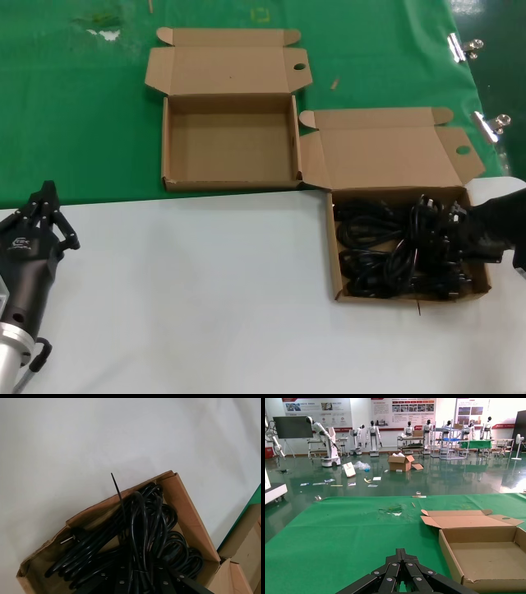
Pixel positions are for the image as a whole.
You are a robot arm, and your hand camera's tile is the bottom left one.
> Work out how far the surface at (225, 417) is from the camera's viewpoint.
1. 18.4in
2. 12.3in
1
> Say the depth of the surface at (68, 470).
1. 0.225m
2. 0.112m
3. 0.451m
1
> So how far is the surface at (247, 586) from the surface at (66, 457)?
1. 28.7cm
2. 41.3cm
2
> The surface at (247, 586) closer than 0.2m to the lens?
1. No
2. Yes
1
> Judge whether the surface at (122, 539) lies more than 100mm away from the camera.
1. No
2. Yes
2
